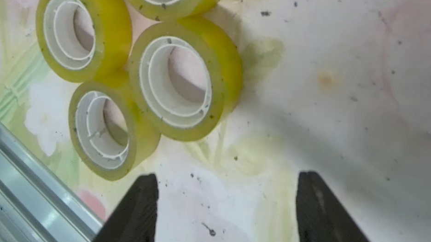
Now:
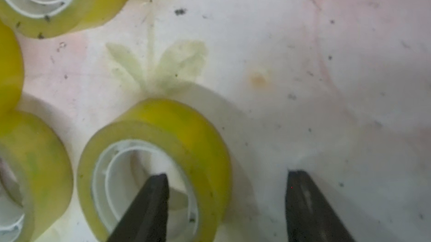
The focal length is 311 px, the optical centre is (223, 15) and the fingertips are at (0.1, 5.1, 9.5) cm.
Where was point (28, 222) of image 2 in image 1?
[130, 155]
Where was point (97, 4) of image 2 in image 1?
[203, 1]
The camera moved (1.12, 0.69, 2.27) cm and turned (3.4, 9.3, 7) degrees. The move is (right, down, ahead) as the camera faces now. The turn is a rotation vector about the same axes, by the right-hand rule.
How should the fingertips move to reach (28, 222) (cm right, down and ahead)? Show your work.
In image 1: (130, 155)
Lens distortion: small
Corrected for the turn = (130, 155) rotated by (-3.4, -9.3, -7) degrees = (89, 202)
Parallax in x = 89 − 28 = 61 px
Pixels from centre = 89 − 223 = -134 px
Depth = (focal length × move right − pixels from centre × move ahead) ÷ parallax = (311 × 1.12 − (-134) × 2.27) ÷ 61 = (348.32 − (-304.18)) ÷ 61 = 652.5 ÷ 61 = 10.7 cm
Right of the camera ≈ -6.7 cm
Down from the camera ≈ 6.7 cm
Offset = (right, down, depth) − fingertips = (-6.7, 6.7, 10.7) − (0.1, 5.1, 9.5) = (-6.8, 1.6, 1.2) cm
Between the fingers? no
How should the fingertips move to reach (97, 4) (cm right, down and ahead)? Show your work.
In image 1: (203, 1)
Lens distortion: small
Corrected for the turn = (203, 1) rotated by (-3.4, -9.3, -7) degrees = (151, 25)
Parallax in x = 151 − 97 = 54 px
Pixels from centre = 151 − 223 = -72 px
Depth = (focal length × move right − pixels from centre × move ahead) ÷ parallax = (311 × 1.12 − (-72) × 2.27) ÷ 54 = (348.32 − (-163.44)) ÷ 54 = 511.76 ÷ 54 = 9.5 cm
Right of the camera = (x − centre x) × depth ÷ focal length = (97 − 223) × 9.5 ÷ 311 = -3.8 cm
Down from the camera = (y − centre y) × depth ÷ focal length = (4 − 15) × 9.5 ÷ 311 = -0.3 cm
Offset = (right, down, depth) − fingertips = (-3.8, -0.3, 9.5) − (0.1, 5.1, 9.5) = (-3.9, -5.4, 0.0) cm
Between the fingers? no
